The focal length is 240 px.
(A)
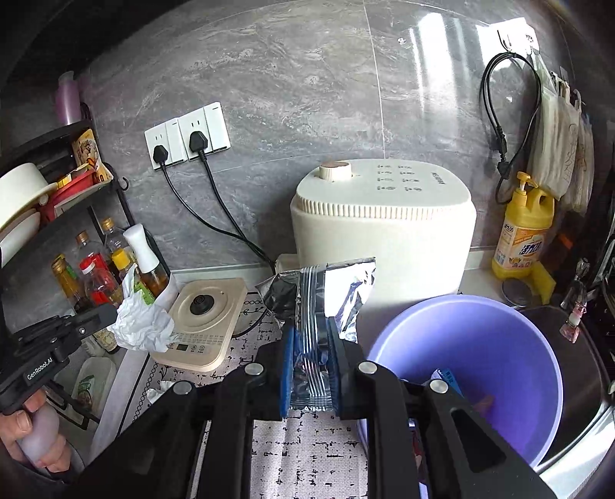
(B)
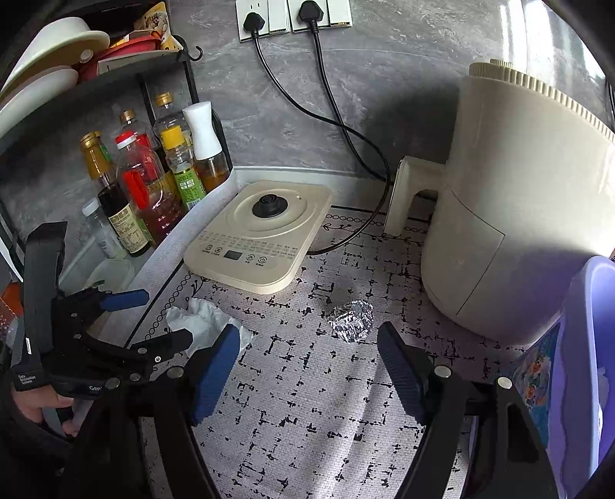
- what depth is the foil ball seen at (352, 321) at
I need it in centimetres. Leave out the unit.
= 21.0
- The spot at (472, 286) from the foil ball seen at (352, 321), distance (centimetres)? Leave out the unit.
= 11.9
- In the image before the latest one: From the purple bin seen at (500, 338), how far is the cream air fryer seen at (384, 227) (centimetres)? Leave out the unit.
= 17.8
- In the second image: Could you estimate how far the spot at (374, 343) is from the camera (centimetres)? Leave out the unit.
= 22.8
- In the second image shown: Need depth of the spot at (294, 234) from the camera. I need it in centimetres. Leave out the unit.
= 31.1
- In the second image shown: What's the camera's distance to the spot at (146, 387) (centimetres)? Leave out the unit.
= 6.1
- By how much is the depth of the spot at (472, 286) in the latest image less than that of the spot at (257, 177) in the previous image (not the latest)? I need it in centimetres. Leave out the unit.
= 21.5
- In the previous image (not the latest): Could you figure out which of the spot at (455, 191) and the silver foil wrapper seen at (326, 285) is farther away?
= spot at (455, 191)
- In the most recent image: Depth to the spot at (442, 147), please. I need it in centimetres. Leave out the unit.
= 28.2
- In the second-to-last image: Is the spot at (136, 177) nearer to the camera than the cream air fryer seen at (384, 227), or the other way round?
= cream air fryer seen at (384, 227)
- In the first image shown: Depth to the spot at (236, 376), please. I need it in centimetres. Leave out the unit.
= 7.0
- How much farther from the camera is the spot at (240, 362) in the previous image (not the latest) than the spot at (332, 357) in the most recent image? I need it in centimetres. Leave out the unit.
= 13.9
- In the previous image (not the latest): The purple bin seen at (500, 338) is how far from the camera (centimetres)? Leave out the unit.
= 17.8
